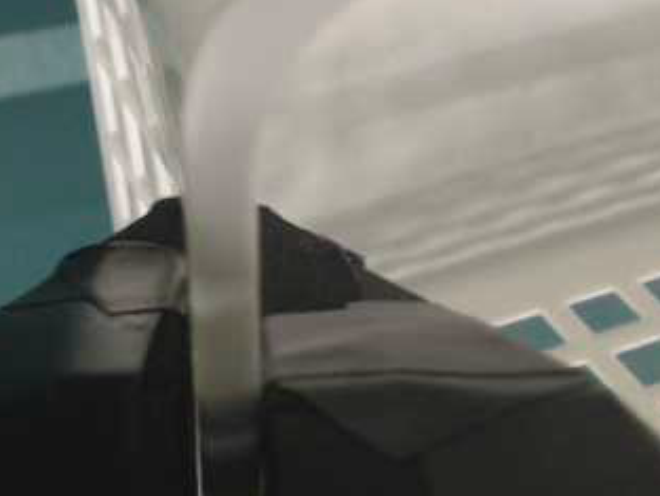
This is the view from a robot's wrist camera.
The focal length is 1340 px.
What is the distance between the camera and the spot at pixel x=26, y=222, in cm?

About 27.2 cm from the camera.

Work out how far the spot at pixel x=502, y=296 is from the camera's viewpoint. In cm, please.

Estimated at 26.4 cm.

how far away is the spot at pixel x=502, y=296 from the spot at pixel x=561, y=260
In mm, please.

approx 16 mm

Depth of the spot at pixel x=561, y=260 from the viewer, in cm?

The camera is 27.1 cm from the spot at pixel x=561, y=260.

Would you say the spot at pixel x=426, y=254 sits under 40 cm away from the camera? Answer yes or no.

Yes

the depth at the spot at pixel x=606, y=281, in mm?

Close to 268 mm.

